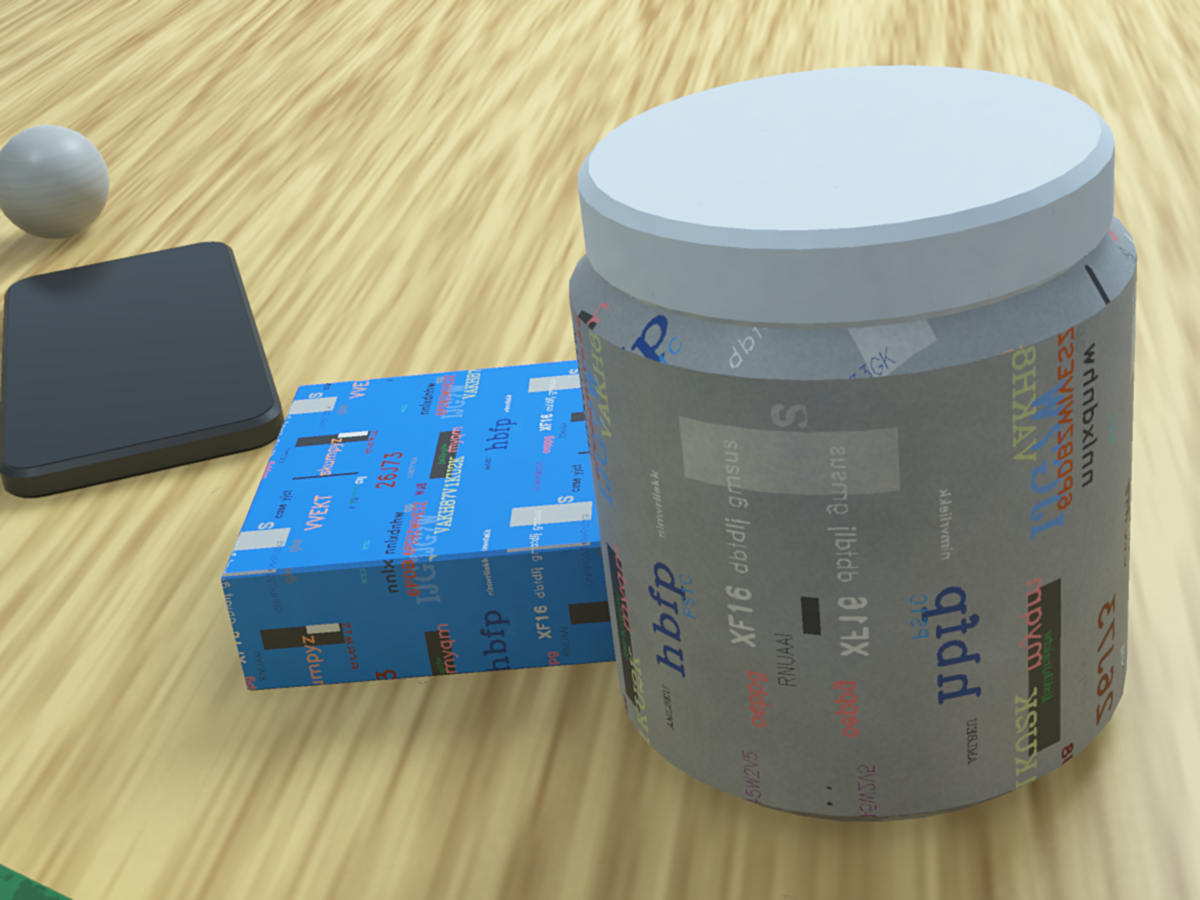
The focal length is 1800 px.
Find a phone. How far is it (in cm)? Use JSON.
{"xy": [131, 371], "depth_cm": 47.1}
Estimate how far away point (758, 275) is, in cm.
24.8
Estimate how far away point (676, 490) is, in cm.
26.9
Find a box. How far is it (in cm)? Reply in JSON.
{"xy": [423, 532], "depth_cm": 33.8}
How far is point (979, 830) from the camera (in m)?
0.286
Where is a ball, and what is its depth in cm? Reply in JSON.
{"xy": [52, 181], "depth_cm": 57.8}
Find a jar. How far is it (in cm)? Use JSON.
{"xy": [862, 432], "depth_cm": 25.1}
